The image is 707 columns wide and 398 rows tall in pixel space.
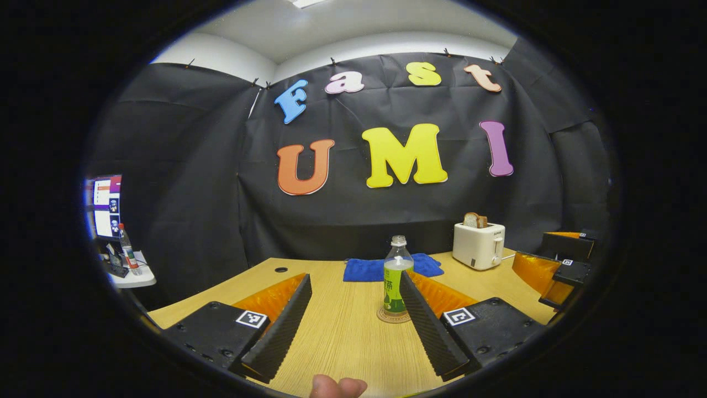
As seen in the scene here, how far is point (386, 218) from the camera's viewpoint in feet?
2.196

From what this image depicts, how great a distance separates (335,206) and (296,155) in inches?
13.46

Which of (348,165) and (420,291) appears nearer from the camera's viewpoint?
(420,291)

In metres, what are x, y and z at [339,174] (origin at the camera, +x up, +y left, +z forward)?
(0.135, 0.057, 0.722)

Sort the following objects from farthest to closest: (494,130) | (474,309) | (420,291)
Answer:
(494,130) > (420,291) > (474,309)

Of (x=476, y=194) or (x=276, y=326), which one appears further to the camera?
(x=476, y=194)

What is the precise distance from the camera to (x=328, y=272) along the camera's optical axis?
1.905 feet

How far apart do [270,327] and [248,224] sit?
844mm

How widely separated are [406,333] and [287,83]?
4.966 ft

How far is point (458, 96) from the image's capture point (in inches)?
25.09

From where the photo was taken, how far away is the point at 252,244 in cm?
75.4

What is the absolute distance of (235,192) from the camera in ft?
2.443

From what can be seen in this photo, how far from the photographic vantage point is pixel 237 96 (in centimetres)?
76.2

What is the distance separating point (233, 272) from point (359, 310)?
2.271 ft

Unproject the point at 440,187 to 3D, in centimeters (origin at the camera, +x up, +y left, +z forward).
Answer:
(7.2, -35.0, 64.4)

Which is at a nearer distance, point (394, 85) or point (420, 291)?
point (420, 291)

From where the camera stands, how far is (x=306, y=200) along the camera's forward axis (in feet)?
2.406

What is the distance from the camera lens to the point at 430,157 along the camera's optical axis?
0.651 meters

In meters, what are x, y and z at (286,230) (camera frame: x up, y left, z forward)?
(-0.138, 0.298, 0.740)

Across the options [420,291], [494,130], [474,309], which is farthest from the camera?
[494,130]

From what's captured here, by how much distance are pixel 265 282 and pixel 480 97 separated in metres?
1.380

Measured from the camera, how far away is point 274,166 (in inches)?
31.06

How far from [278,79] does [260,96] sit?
0.242m
